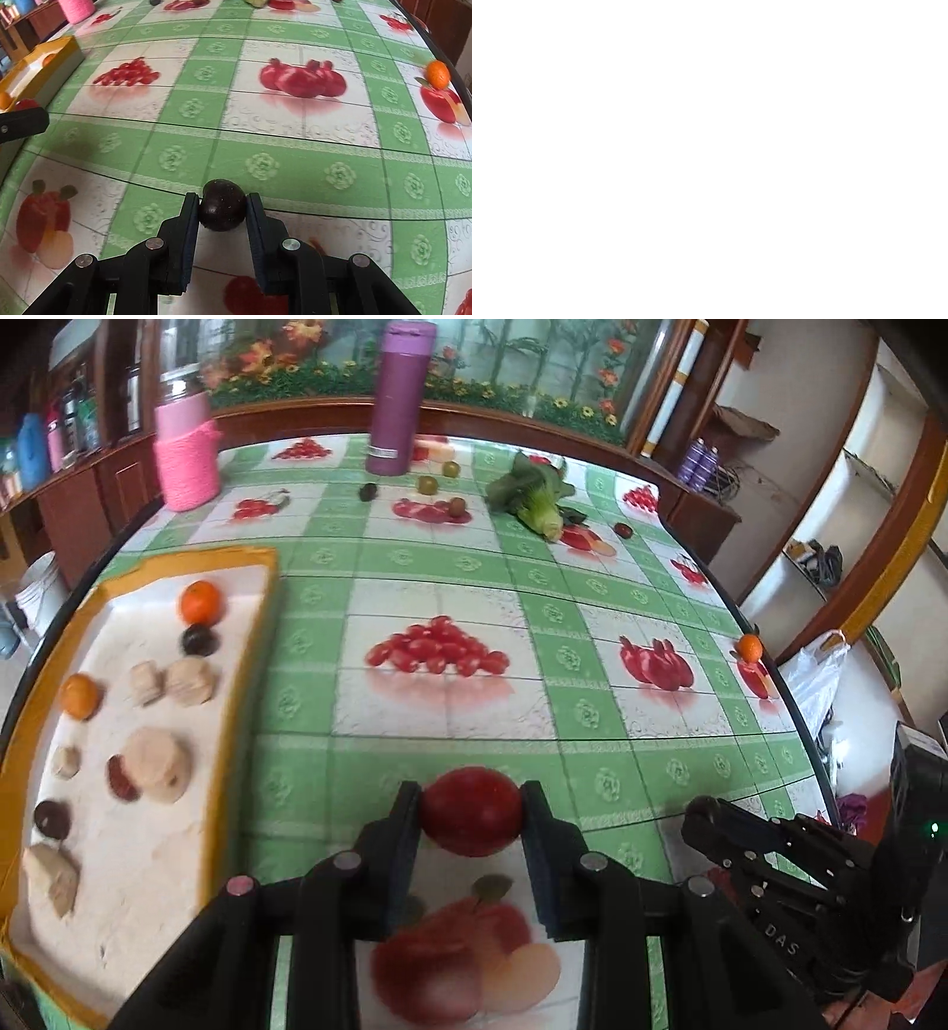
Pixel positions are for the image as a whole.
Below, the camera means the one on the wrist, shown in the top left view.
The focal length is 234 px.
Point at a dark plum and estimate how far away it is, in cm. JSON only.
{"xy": [222, 204], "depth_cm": 10.9}
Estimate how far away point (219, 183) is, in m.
0.118
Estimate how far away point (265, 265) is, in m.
0.070
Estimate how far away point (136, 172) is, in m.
0.173
